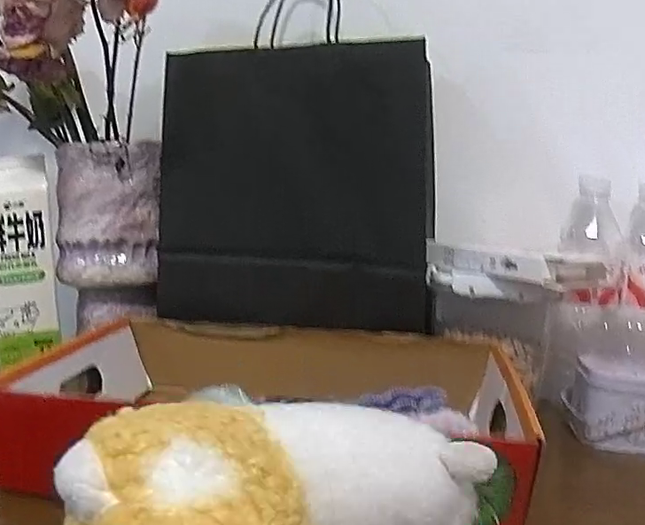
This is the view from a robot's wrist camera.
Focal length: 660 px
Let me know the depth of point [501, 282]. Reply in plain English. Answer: I'd estimate 54.4 centimetres.
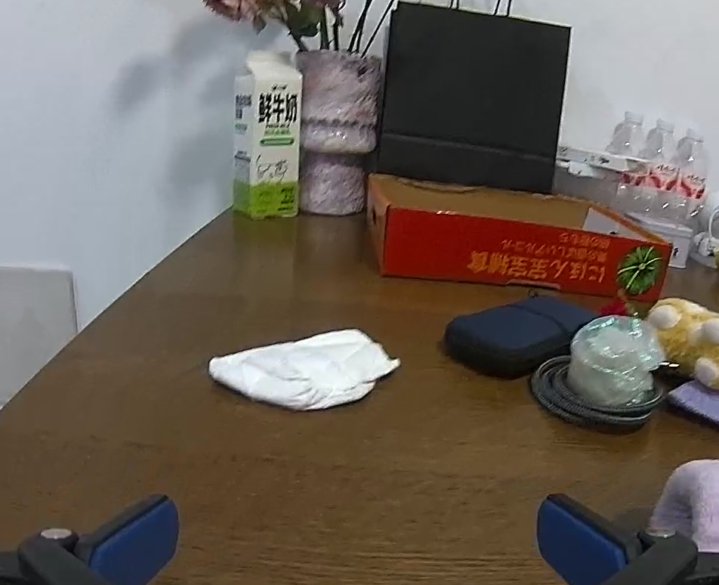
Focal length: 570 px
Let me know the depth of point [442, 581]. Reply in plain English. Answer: I'd estimate 20.6 centimetres.
